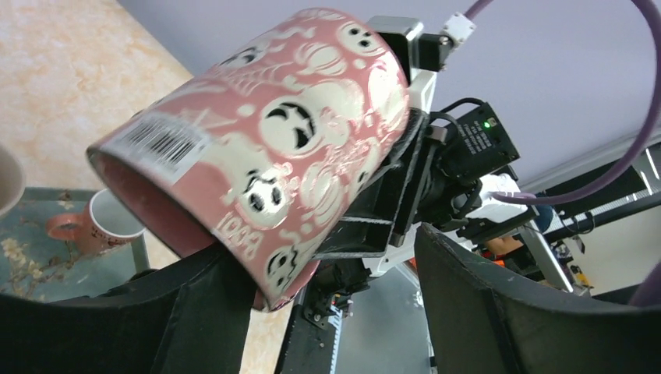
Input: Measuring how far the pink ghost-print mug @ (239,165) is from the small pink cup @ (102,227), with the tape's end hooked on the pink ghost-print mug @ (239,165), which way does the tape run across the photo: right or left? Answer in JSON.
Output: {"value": "left"}
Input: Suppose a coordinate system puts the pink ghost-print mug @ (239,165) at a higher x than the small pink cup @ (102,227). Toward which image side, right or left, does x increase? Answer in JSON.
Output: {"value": "right"}
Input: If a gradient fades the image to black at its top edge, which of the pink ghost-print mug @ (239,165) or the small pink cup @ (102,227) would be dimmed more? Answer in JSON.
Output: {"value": "the pink ghost-print mug"}
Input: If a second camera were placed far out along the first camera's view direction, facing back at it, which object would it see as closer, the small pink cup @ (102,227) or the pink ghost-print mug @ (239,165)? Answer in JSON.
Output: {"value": "the small pink cup"}
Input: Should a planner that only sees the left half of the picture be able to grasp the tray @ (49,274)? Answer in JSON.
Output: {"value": "yes"}
